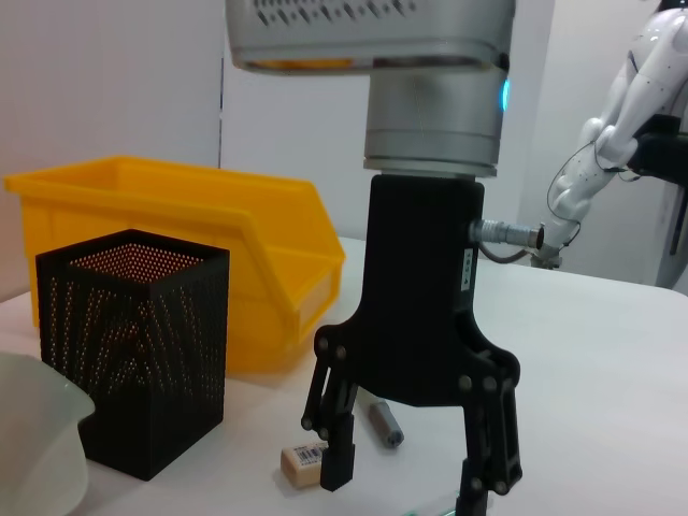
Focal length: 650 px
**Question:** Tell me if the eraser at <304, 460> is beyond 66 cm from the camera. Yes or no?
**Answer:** No

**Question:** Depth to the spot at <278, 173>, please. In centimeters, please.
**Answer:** Around 86.5 cm

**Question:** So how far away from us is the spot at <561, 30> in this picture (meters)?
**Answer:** Around 2.204 m

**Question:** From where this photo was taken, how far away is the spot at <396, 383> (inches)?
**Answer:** Around 10.1 in

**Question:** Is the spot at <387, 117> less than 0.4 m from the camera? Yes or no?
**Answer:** Yes

